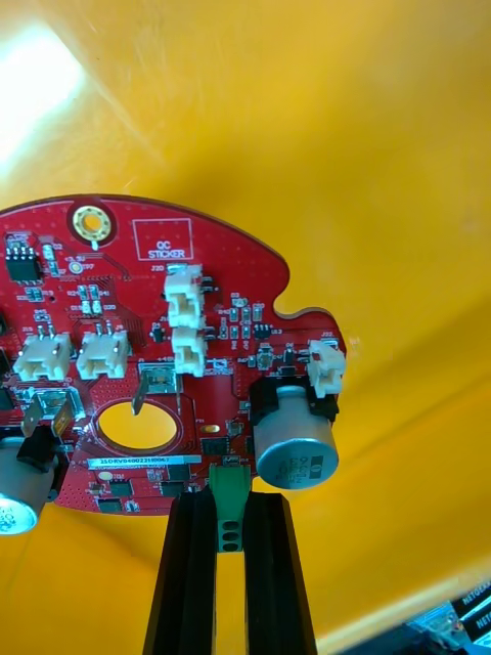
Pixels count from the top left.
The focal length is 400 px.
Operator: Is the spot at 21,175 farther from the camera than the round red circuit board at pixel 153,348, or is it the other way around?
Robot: The spot at 21,175
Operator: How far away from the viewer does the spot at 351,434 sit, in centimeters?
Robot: Approx. 19 cm
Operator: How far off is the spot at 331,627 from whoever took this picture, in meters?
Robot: Approx. 0.17 m
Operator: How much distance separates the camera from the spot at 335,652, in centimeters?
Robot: Approx. 17 cm
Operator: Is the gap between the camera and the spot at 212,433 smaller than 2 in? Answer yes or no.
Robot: No
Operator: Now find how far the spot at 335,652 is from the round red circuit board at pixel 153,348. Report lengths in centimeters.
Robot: Approx. 17 cm
